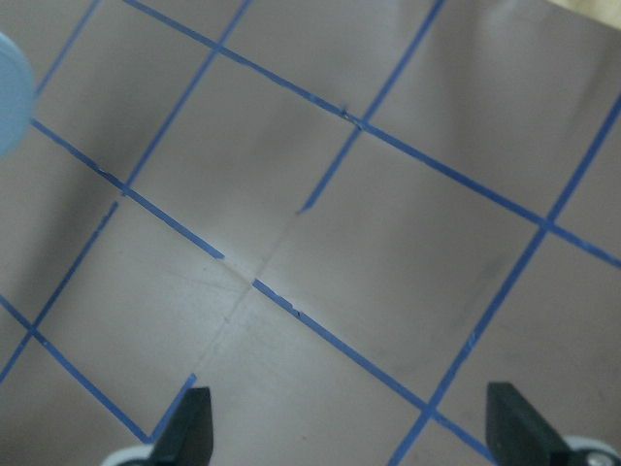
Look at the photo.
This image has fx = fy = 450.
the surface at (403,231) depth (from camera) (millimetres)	532
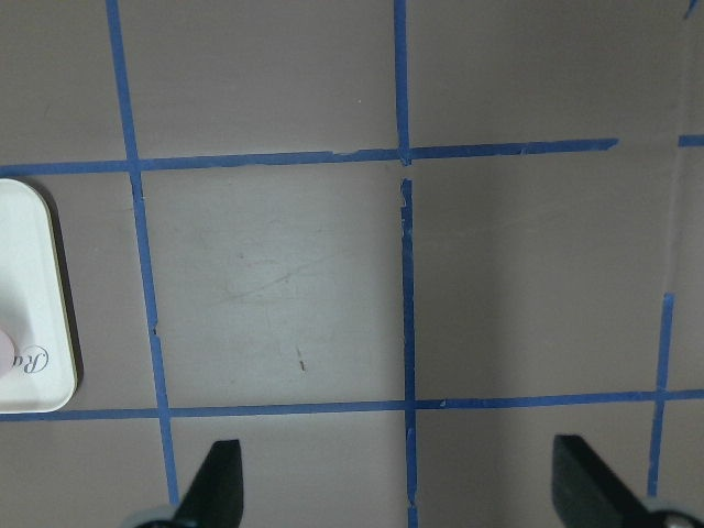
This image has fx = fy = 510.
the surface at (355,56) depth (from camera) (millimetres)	431
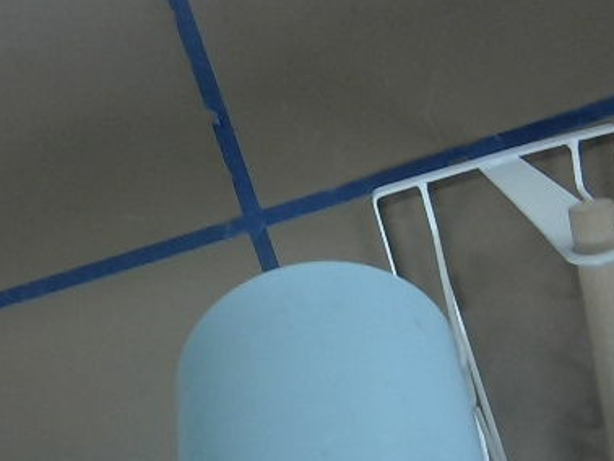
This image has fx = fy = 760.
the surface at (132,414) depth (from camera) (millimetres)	447
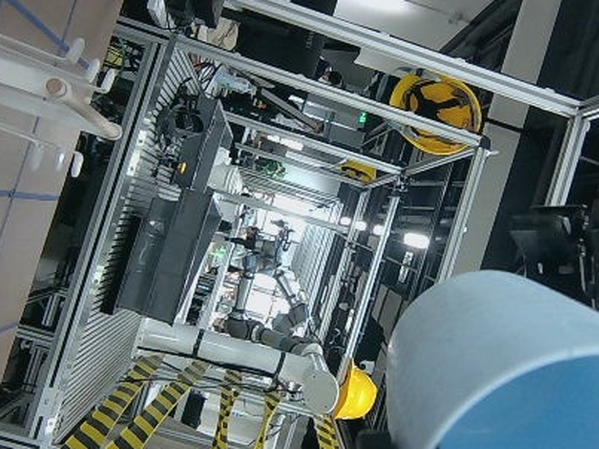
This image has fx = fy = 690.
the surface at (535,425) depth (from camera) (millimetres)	196
